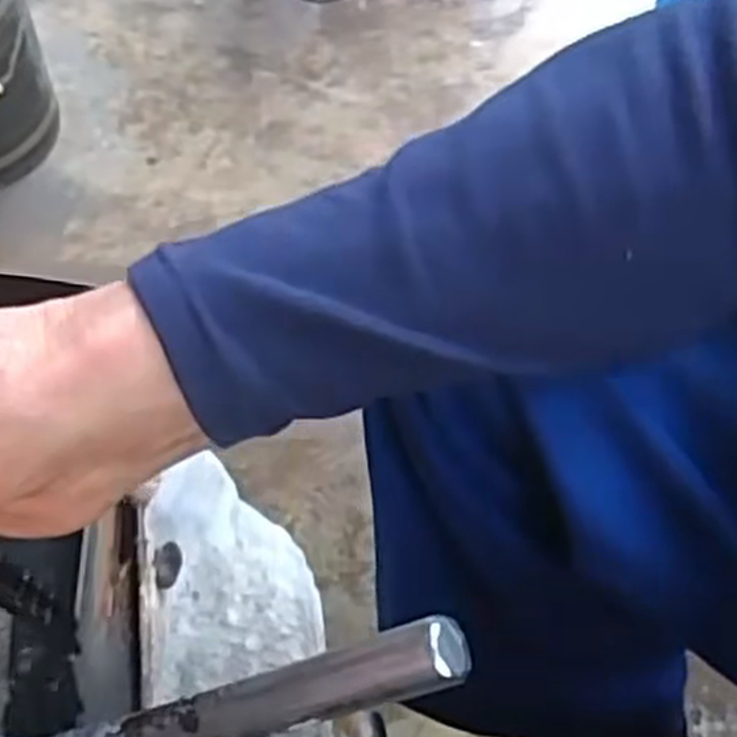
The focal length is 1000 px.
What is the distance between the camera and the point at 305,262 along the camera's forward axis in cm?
26.4

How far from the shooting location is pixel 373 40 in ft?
6.303

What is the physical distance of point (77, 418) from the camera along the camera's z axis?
240 mm

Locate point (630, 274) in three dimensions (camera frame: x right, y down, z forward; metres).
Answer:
(0.071, -0.025, 0.283)

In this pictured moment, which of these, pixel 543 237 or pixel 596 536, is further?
pixel 596 536

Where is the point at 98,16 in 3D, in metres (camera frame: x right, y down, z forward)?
(-0.527, -0.672, 2.022)

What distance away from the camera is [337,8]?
6.472 feet

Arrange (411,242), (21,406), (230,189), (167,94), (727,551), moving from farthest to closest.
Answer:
1. (167,94)
2. (230,189)
3. (727,551)
4. (411,242)
5. (21,406)

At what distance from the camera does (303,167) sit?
173.3 centimetres

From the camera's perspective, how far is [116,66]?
1.936 m

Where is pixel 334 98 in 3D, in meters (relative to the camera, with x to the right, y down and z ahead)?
(-0.063, -0.465, 1.832)

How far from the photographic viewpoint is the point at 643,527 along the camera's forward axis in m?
0.347

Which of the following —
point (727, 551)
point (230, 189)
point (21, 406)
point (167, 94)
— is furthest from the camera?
point (167, 94)

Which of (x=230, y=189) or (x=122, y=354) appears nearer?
(x=122, y=354)

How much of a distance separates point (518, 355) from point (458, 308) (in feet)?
0.080

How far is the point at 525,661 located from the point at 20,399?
340mm

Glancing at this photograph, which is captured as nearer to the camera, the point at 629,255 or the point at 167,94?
the point at 629,255

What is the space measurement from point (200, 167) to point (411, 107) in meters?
0.382

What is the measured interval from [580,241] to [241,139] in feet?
5.128

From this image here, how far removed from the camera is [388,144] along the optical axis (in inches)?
69.47

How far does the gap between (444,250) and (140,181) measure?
1513mm

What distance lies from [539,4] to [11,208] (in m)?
1.036

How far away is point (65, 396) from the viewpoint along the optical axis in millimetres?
237
